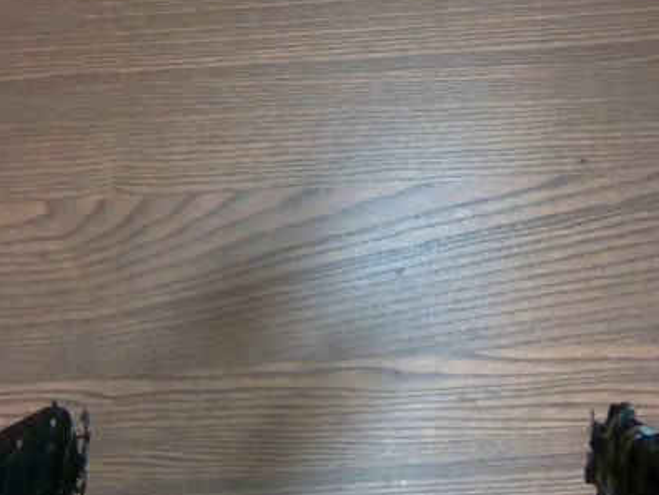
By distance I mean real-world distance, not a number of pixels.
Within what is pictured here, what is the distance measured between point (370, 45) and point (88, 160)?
0.214m

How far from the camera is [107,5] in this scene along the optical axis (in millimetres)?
387

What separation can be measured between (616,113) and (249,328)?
0.302 m

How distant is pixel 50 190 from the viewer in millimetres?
375

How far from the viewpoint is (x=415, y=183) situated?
0.377 m

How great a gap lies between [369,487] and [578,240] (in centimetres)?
22.4

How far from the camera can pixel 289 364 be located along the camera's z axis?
36.6 centimetres

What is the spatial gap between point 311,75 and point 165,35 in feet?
0.353

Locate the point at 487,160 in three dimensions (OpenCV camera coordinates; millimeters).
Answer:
(112, -62, 379)

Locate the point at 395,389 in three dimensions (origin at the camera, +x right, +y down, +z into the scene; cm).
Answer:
(4.5, 9.7, 36.6)

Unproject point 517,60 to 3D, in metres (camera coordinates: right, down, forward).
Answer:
(0.136, -0.135, 0.385)

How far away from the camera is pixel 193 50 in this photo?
15.14 inches

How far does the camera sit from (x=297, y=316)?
1.211ft

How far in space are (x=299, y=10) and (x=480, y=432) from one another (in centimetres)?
32.2

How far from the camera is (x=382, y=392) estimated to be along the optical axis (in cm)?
36.5

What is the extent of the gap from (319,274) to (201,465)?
0.491ft

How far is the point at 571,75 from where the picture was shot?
38.4cm

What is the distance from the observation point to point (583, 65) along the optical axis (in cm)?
38.5
